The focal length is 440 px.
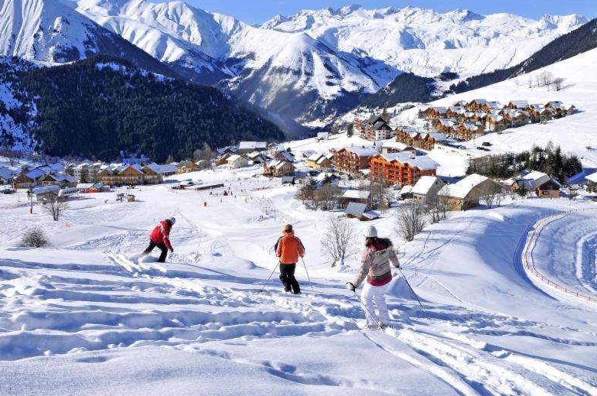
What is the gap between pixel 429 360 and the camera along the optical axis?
664cm

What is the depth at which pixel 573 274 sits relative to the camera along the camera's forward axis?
33.4m

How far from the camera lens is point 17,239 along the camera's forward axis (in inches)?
1593

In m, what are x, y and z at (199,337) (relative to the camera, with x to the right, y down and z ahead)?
(-1.53, 2.15, 6.86)

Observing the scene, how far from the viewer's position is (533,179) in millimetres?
62282

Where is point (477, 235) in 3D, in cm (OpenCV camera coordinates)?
(1445, 306, 3576)

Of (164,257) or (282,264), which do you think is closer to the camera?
(282,264)

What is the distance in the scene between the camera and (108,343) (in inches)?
241

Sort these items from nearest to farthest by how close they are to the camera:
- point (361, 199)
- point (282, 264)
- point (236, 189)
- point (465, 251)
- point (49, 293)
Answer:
1. point (49, 293)
2. point (282, 264)
3. point (465, 251)
4. point (361, 199)
5. point (236, 189)

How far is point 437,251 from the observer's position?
1239 inches

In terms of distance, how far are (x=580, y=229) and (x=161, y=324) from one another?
46.8 m

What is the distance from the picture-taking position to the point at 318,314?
912 centimetres

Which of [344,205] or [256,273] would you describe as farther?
[344,205]

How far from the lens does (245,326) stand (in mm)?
7668

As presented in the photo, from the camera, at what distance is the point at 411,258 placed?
30.4 meters

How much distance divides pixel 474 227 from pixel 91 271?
109 feet

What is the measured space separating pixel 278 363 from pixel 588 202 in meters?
59.5

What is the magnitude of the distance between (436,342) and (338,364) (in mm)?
2382

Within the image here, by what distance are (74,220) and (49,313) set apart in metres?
51.2

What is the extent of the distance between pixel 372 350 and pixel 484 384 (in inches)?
63.0

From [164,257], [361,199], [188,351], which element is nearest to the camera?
[188,351]

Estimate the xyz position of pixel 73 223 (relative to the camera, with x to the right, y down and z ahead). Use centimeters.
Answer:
(-2474, 282, 4884)

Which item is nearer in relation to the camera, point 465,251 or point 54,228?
point 465,251
